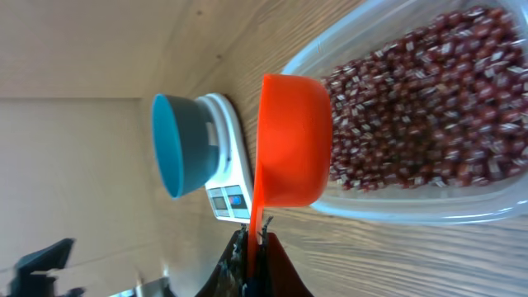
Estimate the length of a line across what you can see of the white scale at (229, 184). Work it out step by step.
Actual span ≈ 21.2 cm
Edges: (219, 94), (232, 220)
Apparent span = √((232 − 219)² + (220 − 94)²) = 127 px
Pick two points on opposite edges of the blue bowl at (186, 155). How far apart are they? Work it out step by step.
Actual span ≈ 13.9 cm
Edges: (174, 96), (194, 189)
Apparent span = √((194 − 174)² + (189 − 96)²) = 95 px
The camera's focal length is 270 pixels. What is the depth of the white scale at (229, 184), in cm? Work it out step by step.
Depth = focal length × actual span ÷ apparent span = 270 × 21.2 ÷ 127 = 45.1 cm
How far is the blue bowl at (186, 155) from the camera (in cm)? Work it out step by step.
Depth = focal length × actual span ÷ apparent span = 270 × 13.9 ÷ 95 = 39.5 cm
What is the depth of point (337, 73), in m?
0.202
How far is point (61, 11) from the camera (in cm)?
50.4
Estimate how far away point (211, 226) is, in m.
0.589
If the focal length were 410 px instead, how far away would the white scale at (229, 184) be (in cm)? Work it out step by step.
Depth = focal length × actual span ÷ apparent span = 410 × 21.2 ÷ 127 = 68.4 cm
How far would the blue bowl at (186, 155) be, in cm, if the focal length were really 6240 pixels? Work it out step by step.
Depth = focal length × actual span ÷ apparent span = 6240 × 13.9 ÷ 95 = 913.0 cm
